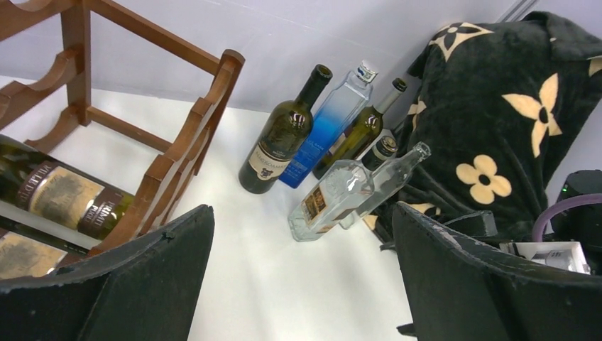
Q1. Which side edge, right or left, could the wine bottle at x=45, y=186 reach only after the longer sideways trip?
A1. Right.

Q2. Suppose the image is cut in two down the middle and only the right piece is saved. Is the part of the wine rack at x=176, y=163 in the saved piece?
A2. No.

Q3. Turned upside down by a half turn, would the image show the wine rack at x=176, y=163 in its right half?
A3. Yes.

